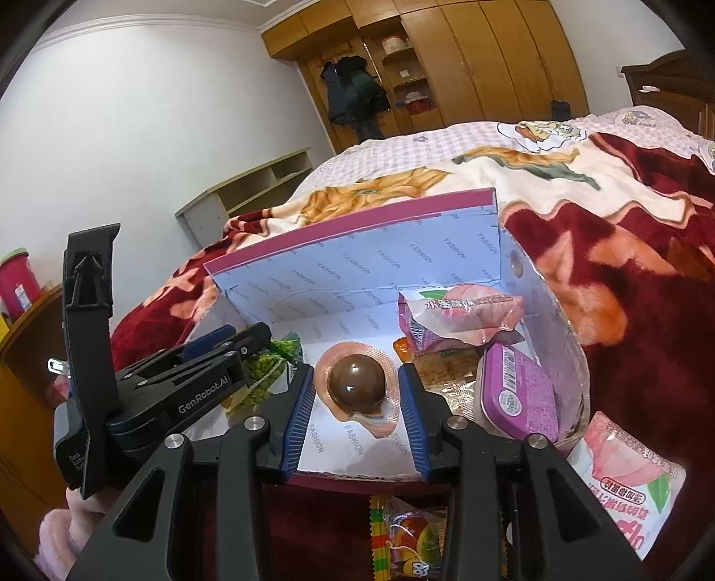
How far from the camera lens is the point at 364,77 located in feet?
7.62

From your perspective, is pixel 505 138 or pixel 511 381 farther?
pixel 505 138

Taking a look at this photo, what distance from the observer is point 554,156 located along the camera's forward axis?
46.1 cm

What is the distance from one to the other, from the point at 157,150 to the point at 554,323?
1939 mm

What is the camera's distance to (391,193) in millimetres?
524

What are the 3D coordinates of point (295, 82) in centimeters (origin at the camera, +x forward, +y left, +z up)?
(247.3, 75.6, 262.4)

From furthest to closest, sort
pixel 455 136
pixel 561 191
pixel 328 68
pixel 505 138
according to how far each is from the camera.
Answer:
pixel 328 68, pixel 455 136, pixel 505 138, pixel 561 191

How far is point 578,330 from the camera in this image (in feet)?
0.46

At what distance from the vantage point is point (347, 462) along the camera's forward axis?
5.52 inches

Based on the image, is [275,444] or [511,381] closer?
[275,444]

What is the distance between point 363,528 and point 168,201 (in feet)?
5.84

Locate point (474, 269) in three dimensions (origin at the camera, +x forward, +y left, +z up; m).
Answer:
(0.208, -0.095, 0.025)

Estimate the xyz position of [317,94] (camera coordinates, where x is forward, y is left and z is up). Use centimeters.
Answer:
(273.2, 51.7, 259.4)

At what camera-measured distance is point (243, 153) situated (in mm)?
1831

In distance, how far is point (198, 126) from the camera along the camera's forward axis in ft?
4.68

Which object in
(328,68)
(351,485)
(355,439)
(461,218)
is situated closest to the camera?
(351,485)

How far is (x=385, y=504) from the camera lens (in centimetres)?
9.6

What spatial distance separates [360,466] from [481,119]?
2853 mm

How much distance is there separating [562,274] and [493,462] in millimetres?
198

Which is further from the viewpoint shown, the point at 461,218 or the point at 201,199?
the point at 201,199

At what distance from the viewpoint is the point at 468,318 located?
5.36 inches

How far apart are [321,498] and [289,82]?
3.56m

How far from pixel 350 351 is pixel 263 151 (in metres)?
2.47
